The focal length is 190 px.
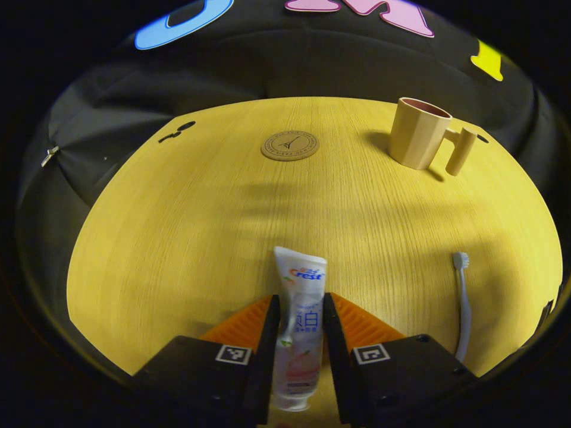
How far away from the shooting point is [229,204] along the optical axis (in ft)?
0.705

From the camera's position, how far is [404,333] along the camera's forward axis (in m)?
0.108

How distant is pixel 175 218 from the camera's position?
21.1cm

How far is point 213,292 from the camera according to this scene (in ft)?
0.504

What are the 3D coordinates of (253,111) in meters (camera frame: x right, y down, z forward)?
(-0.080, -0.275, 0.386)

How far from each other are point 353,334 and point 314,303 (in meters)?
0.042

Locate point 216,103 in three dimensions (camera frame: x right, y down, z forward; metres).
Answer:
(-0.217, -0.383, 0.462)

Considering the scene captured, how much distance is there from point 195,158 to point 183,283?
227 millimetres

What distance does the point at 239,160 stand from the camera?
0.265 metres

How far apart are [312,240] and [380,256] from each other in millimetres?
68

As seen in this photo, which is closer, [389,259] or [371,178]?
[389,259]

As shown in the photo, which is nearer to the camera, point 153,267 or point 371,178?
point 153,267

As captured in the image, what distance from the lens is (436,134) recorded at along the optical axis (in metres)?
0.166

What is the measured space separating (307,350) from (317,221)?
0.442ft

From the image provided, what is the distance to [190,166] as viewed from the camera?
0.889 ft

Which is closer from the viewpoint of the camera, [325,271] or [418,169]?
[325,271]

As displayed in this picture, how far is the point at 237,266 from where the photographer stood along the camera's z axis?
0.552ft
